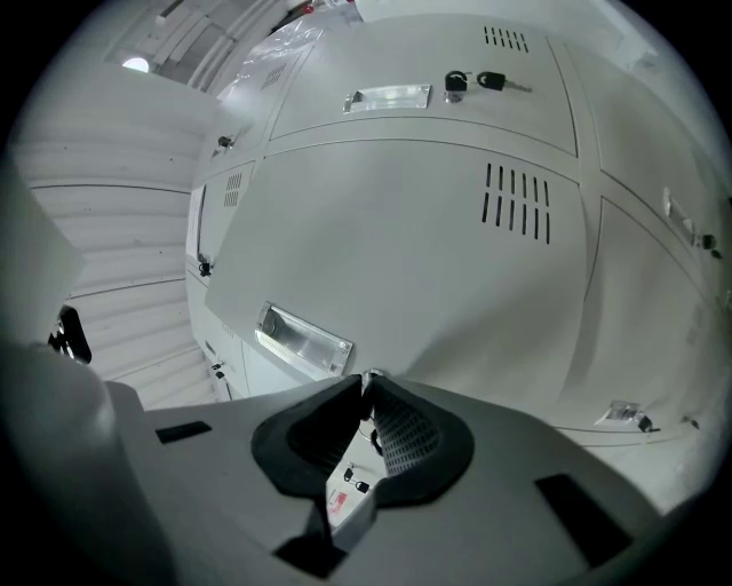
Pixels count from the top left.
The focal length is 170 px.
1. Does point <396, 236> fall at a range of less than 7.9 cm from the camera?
no
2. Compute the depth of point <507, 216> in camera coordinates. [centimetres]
12 cm
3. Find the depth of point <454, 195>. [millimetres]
131 mm
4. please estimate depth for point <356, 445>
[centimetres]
23 cm
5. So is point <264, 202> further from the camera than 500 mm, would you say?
no
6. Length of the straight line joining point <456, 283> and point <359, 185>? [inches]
5 in
